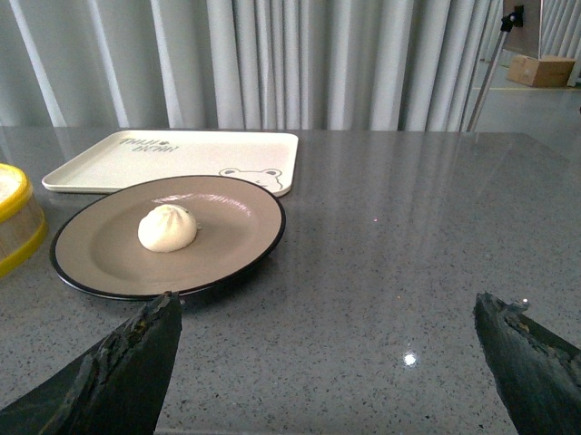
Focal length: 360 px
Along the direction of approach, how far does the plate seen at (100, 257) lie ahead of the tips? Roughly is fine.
200 mm or so.
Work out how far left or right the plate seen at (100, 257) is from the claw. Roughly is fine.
189 mm left.
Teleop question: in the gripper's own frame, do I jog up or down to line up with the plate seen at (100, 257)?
The gripper should go down.
